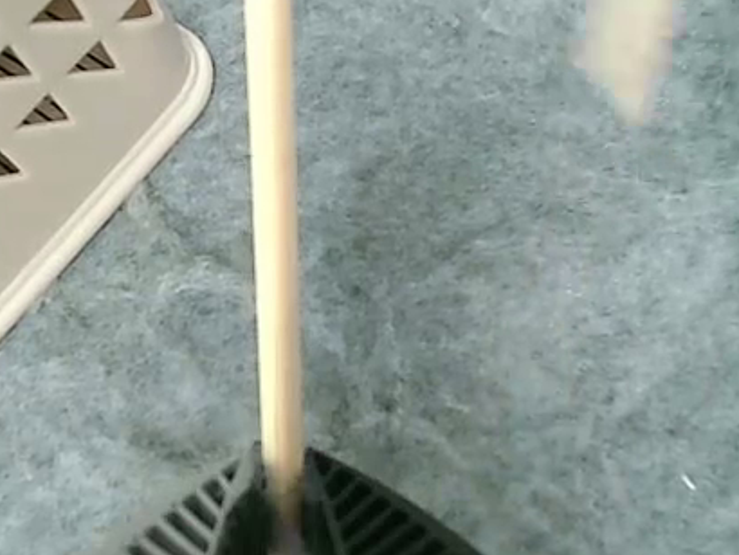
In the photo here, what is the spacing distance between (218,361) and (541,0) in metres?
0.101

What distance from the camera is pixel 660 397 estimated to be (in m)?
0.159

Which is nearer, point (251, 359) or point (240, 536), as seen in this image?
point (240, 536)

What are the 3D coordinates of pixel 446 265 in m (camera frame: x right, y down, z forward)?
(0.016, -0.002, 0.167)

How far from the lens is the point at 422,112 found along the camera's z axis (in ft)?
0.570

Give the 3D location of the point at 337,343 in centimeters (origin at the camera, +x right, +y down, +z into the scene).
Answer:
(-0.6, 1.3, 16.6)

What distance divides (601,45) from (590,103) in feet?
0.043

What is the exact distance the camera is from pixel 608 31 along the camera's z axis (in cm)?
17.6

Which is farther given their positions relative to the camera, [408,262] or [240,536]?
[408,262]

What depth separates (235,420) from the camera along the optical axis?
0.163 m

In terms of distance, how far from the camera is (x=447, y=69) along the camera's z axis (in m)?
0.175

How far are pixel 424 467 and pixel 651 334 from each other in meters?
0.051

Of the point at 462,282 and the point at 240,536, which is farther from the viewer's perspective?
the point at 462,282

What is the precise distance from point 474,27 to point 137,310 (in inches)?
3.63

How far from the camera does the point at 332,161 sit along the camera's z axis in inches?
6.79

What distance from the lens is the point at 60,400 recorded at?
6.48 inches

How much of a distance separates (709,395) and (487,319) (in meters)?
0.044

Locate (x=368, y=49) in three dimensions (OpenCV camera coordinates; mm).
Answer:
(0, -48, 178)

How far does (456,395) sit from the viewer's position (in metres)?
0.163

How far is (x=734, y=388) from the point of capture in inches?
6.24

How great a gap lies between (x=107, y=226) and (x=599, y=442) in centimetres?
11.0
